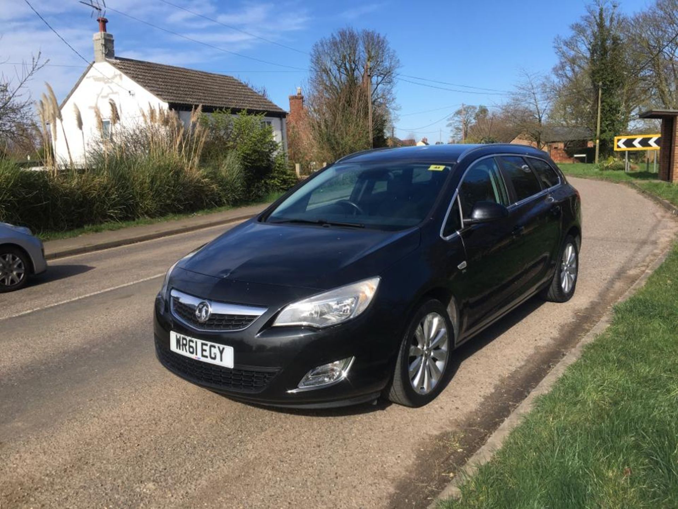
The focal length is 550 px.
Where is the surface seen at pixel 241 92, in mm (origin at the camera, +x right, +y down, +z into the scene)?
(-5830, -9702, 32875)

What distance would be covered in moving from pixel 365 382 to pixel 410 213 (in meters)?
1.39

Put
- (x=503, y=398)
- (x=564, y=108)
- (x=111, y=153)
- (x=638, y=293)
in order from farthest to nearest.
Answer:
(x=564, y=108) > (x=111, y=153) > (x=638, y=293) > (x=503, y=398)

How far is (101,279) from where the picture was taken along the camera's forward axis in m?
8.52

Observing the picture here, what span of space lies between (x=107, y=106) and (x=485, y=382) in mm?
29956

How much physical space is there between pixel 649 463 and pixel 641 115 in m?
23.1

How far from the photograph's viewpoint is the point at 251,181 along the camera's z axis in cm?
2103

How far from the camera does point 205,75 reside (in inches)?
1267

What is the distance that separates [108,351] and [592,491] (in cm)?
411

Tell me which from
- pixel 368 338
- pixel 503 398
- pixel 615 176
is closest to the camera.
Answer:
pixel 368 338

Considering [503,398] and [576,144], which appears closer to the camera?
[503,398]

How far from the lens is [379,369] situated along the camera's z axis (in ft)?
10.7

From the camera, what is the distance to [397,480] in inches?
115

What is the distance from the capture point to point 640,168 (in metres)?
36.2

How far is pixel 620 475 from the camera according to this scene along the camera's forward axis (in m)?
2.60

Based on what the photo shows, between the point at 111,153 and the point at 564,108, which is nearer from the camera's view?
the point at 111,153

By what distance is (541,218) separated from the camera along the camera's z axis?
5.24 m

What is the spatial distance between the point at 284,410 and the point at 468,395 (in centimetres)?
131

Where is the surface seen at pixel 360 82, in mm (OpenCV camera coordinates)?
(1805, -14512, 46344)

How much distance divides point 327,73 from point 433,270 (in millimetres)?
47058

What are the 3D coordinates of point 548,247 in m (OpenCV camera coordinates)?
(2.07, -0.07, 5.41)

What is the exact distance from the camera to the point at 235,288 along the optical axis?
3.29 meters

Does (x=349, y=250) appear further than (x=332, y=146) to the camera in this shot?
No
